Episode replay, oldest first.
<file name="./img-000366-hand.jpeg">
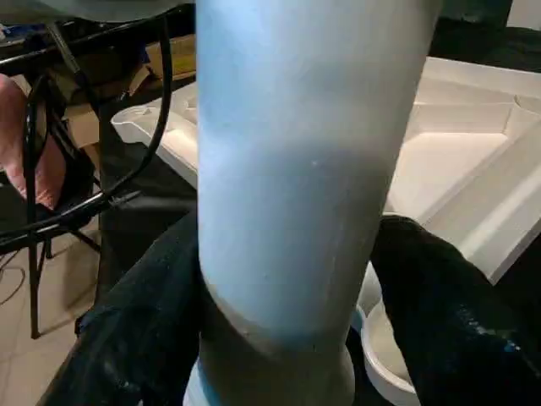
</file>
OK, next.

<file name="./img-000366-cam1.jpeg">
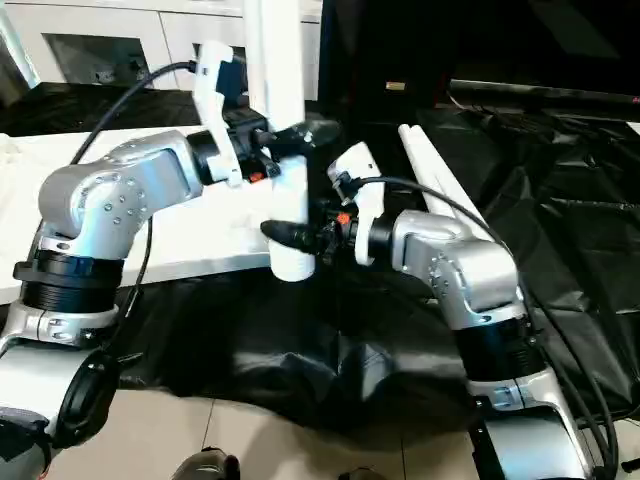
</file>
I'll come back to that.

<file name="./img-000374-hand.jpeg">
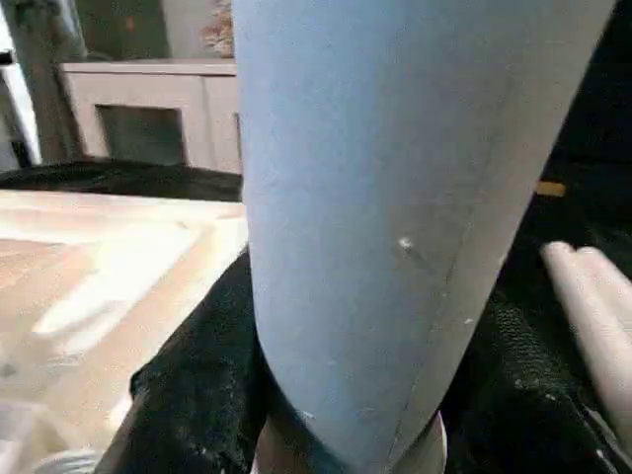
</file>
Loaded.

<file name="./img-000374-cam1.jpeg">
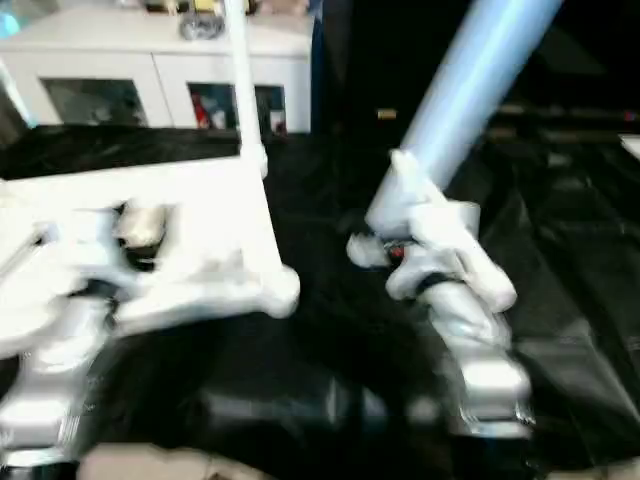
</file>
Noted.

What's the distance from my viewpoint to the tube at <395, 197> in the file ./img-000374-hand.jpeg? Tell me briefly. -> Its depth is about 1.8 inches.
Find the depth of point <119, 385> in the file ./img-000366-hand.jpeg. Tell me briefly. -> Point <119, 385> in the file ./img-000366-hand.jpeg sits about 2.1 inches away.
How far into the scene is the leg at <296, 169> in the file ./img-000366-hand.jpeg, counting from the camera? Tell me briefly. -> Estimated at 2.1 inches.
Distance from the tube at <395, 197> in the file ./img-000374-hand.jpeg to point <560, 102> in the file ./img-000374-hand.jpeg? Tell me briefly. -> 0.9 inches or so.
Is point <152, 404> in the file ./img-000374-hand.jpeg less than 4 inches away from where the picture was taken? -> Yes.
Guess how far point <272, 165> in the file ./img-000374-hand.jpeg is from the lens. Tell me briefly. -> Roughly 2.0 inches.
